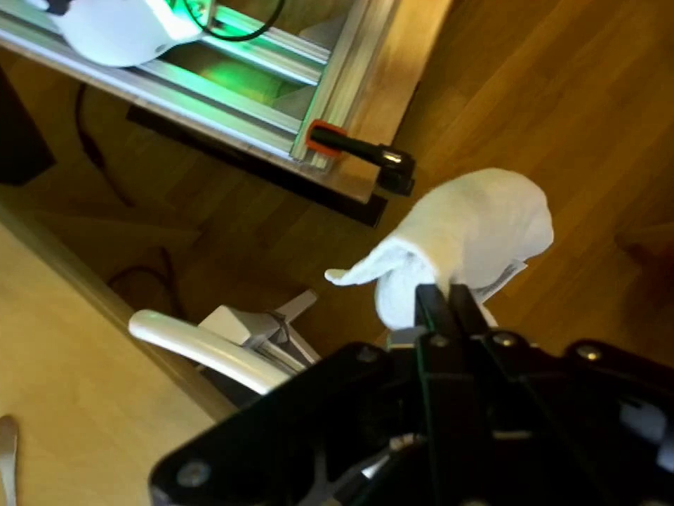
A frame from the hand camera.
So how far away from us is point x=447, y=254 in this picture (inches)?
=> 6.6
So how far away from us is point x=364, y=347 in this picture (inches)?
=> 4.8
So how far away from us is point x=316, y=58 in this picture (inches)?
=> 19.7
